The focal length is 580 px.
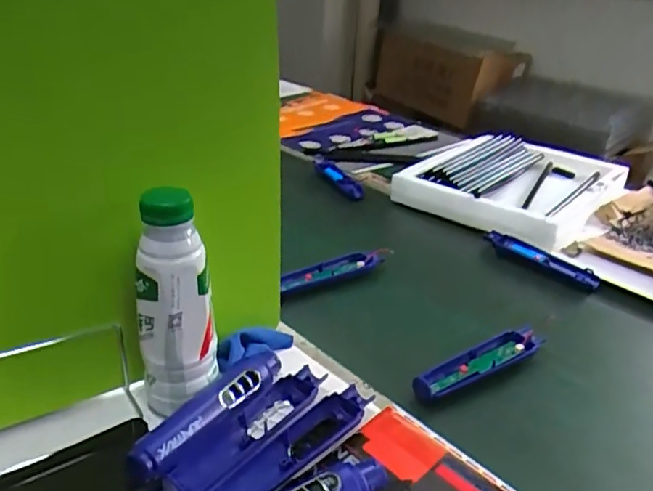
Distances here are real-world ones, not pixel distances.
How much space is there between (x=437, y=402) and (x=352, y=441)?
0.360 feet

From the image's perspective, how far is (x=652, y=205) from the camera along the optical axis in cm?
103.9

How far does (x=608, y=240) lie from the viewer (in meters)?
0.89

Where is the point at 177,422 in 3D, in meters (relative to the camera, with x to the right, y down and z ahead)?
(-0.118, 0.140, 0.456)

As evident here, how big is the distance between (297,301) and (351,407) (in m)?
0.22

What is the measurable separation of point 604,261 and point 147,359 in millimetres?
644

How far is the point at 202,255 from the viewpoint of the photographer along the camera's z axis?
473 millimetres

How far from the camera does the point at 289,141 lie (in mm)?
1380

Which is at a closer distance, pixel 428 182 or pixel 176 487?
pixel 176 487

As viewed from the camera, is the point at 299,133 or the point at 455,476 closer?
the point at 455,476

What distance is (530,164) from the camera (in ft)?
3.73

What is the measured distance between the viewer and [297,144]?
1388mm

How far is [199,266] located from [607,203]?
80.1 cm

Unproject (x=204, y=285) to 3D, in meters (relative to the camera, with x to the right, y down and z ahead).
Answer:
(-0.100, 0.033, 0.473)

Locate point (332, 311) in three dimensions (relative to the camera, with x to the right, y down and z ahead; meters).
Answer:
(0.008, 0.084, 0.726)

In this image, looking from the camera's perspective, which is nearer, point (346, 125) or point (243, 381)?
point (243, 381)

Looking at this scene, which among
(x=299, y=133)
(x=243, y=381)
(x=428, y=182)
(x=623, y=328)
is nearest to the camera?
(x=243, y=381)

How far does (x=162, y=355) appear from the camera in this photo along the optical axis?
47.9cm

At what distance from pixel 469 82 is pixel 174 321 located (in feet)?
8.07

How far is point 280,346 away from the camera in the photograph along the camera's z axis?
23.97 inches

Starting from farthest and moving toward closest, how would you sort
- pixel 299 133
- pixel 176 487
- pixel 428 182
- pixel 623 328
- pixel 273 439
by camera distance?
pixel 299 133
pixel 428 182
pixel 623 328
pixel 273 439
pixel 176 487

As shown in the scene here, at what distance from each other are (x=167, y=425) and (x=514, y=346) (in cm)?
37.1

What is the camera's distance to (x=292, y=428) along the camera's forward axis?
48.7cm
